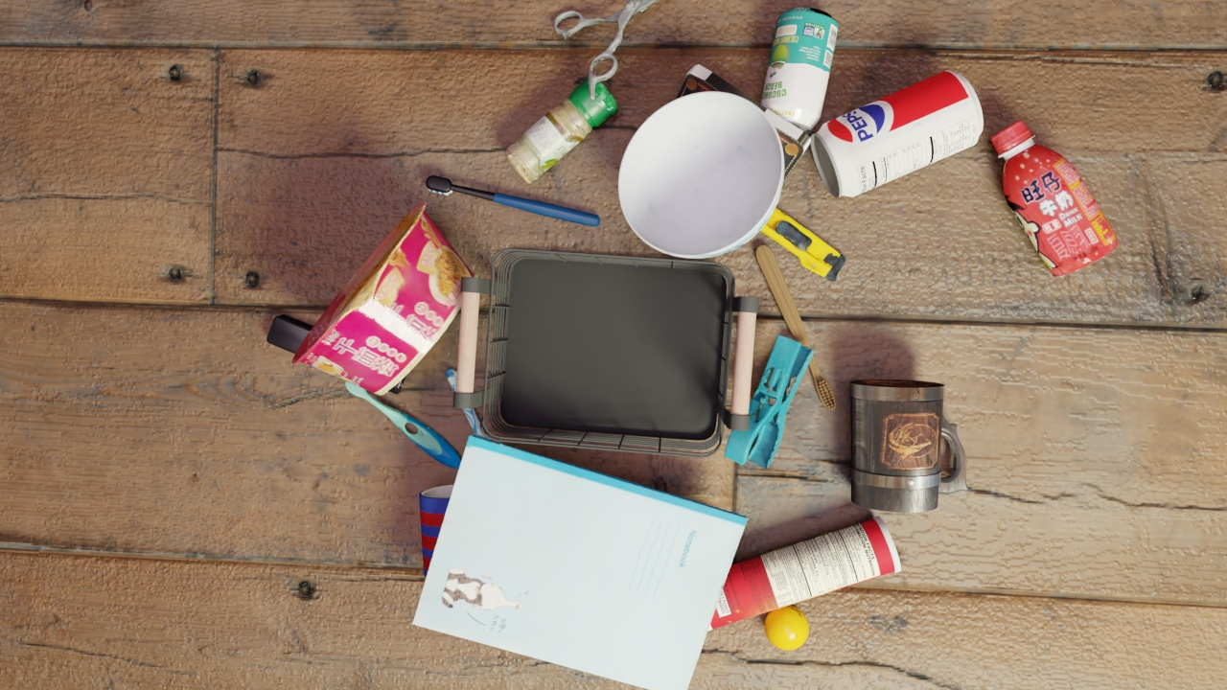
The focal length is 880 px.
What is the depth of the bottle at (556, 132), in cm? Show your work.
Endpoints: (514, 169), (608, 90)
Real span ≈ 11.3 cm
Apparent span = √((608 - 514)² + (169 - 90)²) = 123 px
Distance from the camera = focal length × real span / apparent span = 880 × 11.3 / 123 = 80.8 cm
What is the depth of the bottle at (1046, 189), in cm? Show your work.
Endpoints: (1004, 128), (1088, 265)
Real span ≈ 14.1 cm
Apparent span = √((1088 - 1004)² + (265 - 128)²) = 161 px
Distance from the camera = focal length × real span / apparent span = 880 × 14.1 / 161 = 77.1 cm
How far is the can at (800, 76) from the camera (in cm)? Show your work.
Endpoints: (813, 7), (789, 121)
Real span ≈ 10.4 cm
Apparent span = √((813 - 789)² + (121 - 7)²) = 116 px
Distance from the camera = focal length × real span / apparent span = 880 × 10.4 / 116 = 78.9 cm
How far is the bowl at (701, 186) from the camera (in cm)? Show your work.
Endpoints: (701, 91), (701, 259)
Real span ≈ 14.6 cm
Apparent span = 259 - 91 = 168 px
Distance from the camera = focal length × real span / apparent span = 880 × 14.6 / 168 = 76.5 cm
